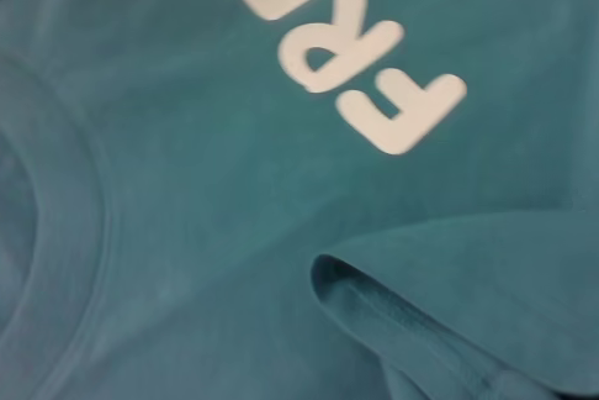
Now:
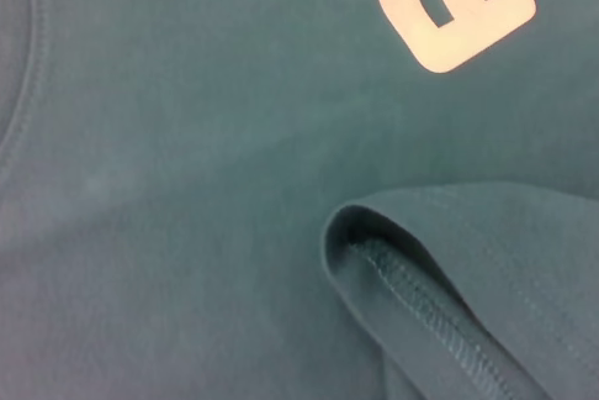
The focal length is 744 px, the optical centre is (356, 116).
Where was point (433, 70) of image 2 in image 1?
[392, 153]
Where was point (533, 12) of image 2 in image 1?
[463, 90]
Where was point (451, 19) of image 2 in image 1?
[399, 111]
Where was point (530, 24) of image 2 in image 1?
[463, 98]
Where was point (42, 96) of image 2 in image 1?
[118, 240]
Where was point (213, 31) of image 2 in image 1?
[225, 166]
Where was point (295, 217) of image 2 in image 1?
[308, 285]
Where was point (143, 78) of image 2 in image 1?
[182, 211]
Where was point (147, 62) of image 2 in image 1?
[183, 199]
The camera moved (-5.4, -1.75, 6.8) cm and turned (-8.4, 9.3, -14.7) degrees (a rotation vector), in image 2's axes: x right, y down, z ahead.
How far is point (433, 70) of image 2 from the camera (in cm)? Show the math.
In image 1: (392, 153)
Lens distortion: small
Without the rotation = (392, 153) rotated by (8.4, -9.3, 14.7) degrees = (275, 37)
Disparity in x = 275 - 433 = -158 px
Pixels from centre = 275 - 356 = -81 px
Depth = (focal length * move right - pixels from centre * move ahead) / disparity = (744 * (-5.4) - (-81) * 6.8) / (-158) = (-4017.6 - (-550.8)) / (-158) = -3466.8 / (-158) = 21.9 cm
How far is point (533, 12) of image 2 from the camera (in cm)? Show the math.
In image 1: (463, 90)
Lens distortion: small
Without the rotation = (463, 90) rotated by (8.4, -9.3, 14.7) degrees = (360, -6)
Disparity in x = 360 - 533 = -173 px
Pixels from centre = 360 - 356 = 4 px
Depth = (focal length * move right - pixels from centre * move ahead) / disparity = (744 * (-5.4) - 4 * 6.8) / (-173) = (-4017.6 - 27.2) / (-173) = -4044.8 / (-173) = 23.4 cm
